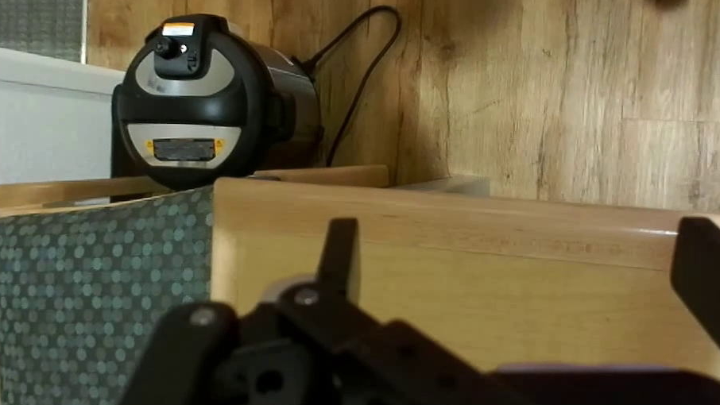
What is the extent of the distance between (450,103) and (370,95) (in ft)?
0.519

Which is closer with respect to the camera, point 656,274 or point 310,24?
point 656,274

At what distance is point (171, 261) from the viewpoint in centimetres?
69.4

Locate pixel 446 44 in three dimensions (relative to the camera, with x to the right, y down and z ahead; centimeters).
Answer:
(16.1, -29.4, 106.7)

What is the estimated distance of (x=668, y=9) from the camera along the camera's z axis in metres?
0.942

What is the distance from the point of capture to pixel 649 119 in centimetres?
96.1

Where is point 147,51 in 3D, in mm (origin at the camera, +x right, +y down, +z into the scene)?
(-333, -240, 948)

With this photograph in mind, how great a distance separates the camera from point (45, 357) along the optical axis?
0.758m

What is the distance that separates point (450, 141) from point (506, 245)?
816 millimetres

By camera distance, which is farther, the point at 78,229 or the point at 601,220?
the point at 78,229

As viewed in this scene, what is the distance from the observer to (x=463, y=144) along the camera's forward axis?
1069mm

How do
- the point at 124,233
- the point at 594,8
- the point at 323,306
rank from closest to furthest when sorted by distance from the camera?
the point at 323,306, the point at 124,233, the point at 594,8

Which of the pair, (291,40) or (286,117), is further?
(291,40)

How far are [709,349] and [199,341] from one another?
24.0 cm

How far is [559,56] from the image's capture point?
1.003 metres

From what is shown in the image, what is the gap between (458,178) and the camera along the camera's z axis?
3.386ft

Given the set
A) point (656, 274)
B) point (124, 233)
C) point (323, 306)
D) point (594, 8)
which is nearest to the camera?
point (323, 306)

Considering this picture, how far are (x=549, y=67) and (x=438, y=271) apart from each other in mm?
826

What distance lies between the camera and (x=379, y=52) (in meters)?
1.109

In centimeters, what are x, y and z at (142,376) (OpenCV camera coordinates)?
(-3.4, 2.7, 9.7)

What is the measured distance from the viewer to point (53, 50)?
4.179 feet

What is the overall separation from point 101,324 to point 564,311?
2.022ft

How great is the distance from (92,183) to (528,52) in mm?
781
